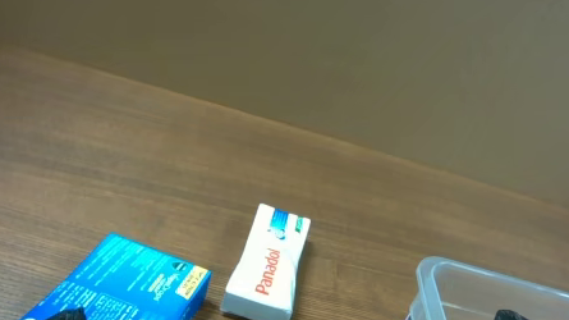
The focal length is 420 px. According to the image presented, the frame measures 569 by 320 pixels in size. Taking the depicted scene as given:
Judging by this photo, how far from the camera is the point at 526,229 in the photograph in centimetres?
55.1

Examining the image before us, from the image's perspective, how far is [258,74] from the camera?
1.972 ft

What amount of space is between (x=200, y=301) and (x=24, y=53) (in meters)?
0.505

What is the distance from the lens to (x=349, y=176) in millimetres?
544

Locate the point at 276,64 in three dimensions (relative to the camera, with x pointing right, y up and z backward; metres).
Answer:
(-0.010, 0.133, -0.592)

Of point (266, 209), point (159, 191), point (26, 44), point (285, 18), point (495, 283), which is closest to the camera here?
point (495, 283)

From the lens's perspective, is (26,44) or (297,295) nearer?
(297,295)

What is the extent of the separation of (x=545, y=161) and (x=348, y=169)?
1.046 feet

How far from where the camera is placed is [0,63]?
552 mm

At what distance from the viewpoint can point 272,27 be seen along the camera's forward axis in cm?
56.9

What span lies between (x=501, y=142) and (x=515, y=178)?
0.236 ft

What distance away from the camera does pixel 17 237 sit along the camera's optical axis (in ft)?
1.020

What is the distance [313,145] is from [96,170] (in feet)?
0.966

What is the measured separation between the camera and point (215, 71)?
60.4 centimetres

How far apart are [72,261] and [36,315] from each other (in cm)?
8.4

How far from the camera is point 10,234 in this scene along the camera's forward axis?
0.312 meters

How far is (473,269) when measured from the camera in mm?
250

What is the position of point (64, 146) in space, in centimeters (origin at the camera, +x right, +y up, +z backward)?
(-22.6, 1.4, -43.1)

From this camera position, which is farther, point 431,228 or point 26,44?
point 26,44

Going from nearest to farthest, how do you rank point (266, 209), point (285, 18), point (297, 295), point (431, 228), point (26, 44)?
point (297, 295), point (266, 209), point (431, 228), point (285, 18), point (26, 44)

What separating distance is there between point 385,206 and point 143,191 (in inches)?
10.99

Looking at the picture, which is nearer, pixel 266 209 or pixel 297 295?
pixel 297 295

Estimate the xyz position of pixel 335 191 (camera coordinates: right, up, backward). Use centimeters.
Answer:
(6.2, -3.8, -50.1)
